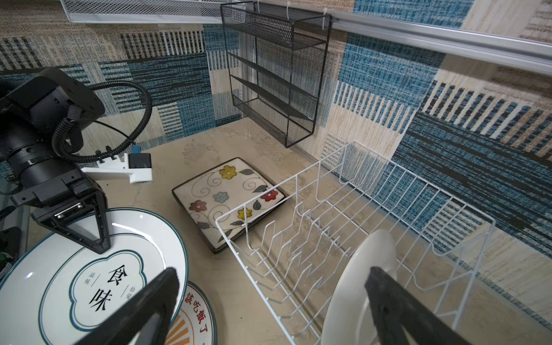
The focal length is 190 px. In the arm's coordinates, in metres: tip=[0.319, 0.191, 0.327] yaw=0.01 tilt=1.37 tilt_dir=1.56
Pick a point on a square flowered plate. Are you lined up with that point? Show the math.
Square flowered plate: pixel (221, 188)
Spot straight below the gripper: below the image
Offset right in the image ≈ -0.121 m
Offset up in the image ≈ 0.339 m
Image right, in the arm's axes = (cos(yaw), sin(yaw)) = (cos(0.01), sin(0.01)) = (1.000, 0.010)
Image up, in the arm's axes = (-sin(yaw), cos(yaw)) = (-0.010, 1.000)
Move = offset right × image right + offset up × image up = -0.121 × (1.000, 0.010) + 0.339 × (-0.010, 1.000) = (-0.124, 0.338) m
Goal = tip + move = (0.319, 0.191) + (-0.124, 0.338) = (0.195, 0.529) m
Length of the move = √((-0.124)² + 0.338²) = 0.360 m
Lined up (within 0.02 m)? 0.360 ≥ 0.02, so no
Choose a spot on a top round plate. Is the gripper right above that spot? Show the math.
Top round plate: pixel (66, 286)
Spot straight below the gripper: below the image
Offset right in the image ≈ -0.257 m
Offset up in the image ≈ 0.067 m
Image right, in the arm's axes = (cos(yaw), sin(yaw)) = (cos(0.01), sin(0.01)) = (1.000, 0.010)
Image up, in the arm's axes = (-sin(yaw), cos(yaw)) = (-0.010, 1.000)
Move = offset right × image right + offset up × image up = -0.257 × (1.000, 0.010) + 0.067 × (-0.010, 1.000) = (-0.258, 0.064) m
Goal = tip + move = (0.319, 0.191) + (-0.258, 0.064) = (0.061, 0.255) m
Length of the move = √((-0.258)² + 0.064²) = 0.266 m
Lined up (within 0.02 m)? 0.266 ≥ 0.02, so no
